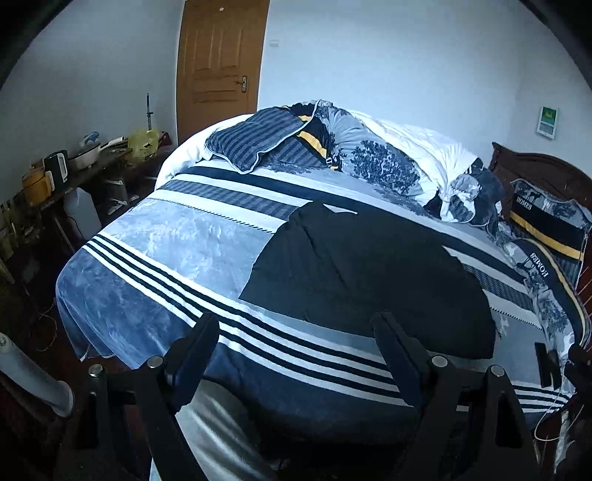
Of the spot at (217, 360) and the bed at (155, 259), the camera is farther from the bed at (155, 259).
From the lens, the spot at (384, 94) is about 148.1 cm away.
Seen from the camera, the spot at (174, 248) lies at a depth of 50.3 cm.
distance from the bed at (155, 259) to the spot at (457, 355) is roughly 68.8 cm
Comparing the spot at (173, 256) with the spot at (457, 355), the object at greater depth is the spot at (173, 256).
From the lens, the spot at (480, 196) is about 78.7 cm away.
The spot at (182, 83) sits 173.1 cm from the camera.
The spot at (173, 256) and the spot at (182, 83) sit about 245.2 cm from each other.
